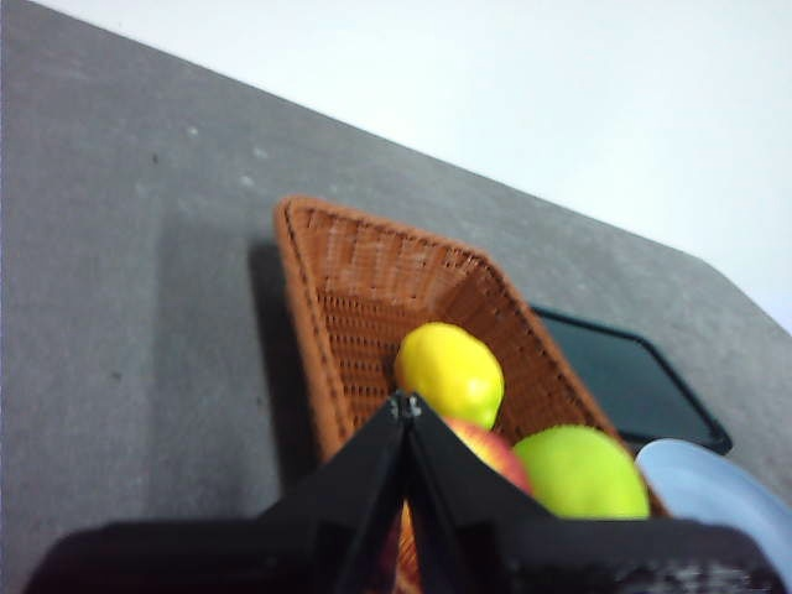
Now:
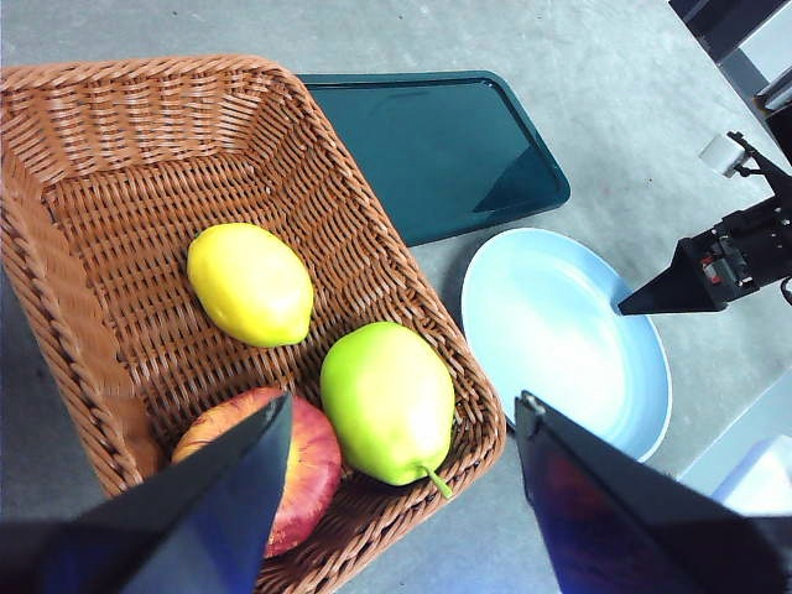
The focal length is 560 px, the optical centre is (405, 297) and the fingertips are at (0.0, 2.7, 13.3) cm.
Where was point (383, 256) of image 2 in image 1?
[564, 393]
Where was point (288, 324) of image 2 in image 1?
[481, 405]
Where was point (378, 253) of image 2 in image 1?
[559, 389]
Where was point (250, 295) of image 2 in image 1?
[455, 368]
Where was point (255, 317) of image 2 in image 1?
[455, 388]
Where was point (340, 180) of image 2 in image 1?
[527, 332]
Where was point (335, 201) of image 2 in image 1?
[520, 349]
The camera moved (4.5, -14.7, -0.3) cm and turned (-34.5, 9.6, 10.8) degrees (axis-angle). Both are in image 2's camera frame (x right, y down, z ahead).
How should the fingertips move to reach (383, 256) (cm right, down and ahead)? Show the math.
Same point in image 1: (564, 393)
Lens distortion: small
With the camera's turn undone = (564, 393) rotated by (34.5, -9.6, -10.8) degrees = (456, 17)
Disparity in y = 17 - 256 = -239 px
Pixels from centre = 17 - 297 = -280 px
Depth = (focal length × move down - pixels from centre × move ahead) / disparity = (560 × (-14.7) - (-280) × (-0.3)) / (-239) = (-8232 - 84) / (-239) = -8316 / (-239) = 34.8 cm
Right of the camera = (x - centre x) × depth / focal length = (383 - 405) × 34.8 / 560 = -1.4 cm
Down from the camera = (y - centre y) × depth / focal length = (256 - 297) × 34.8 / 560 = -2.5 cm
From the fingertips = (right, down, depth) - fingertips = (-1.4, -2.5, 34.8) - (0.0, 2.7, 13.3) = (-1.4, -5.2, 21.5) cm
Would closing now pinch that exact spot? no
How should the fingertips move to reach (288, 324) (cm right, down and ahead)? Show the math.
Same point in image 1: (481, 405)
Lens distortion: small
With the camera's turn undone = (481, 405) rotated by (34.5, -9.6, -10.8) degrees = (372, 46)
Disparity in y = 46 - 324 = -278 px
Pixels from centre = 46 - 297 = -251 px
Depth = (focal length × move down - pixels from centre × move ahead) / disparity = (560 × (-14.7) - (-251) × (-0.3)) / (-278) = (-8232 - 75.3) / (-278) = -8307.3 / (-278) = 29.9 cm
Right of the camera = (x - centre x) × depth / focal length = (288 - 405) × 29.9 / 560 = -6.2 cm
Down from the camera = (y - centre y) × depth / focal length = (324 - 297) × 29.9 / 560 = 1.4 cm
From the fingertips = (right, down, depth) - fingertips = (-6.2, 1.4, 29.9) - (0.0, 2.7, 13.3) = (-6.2, -1.3, 16.6) cm
Would closing now pinch that exact spot? no
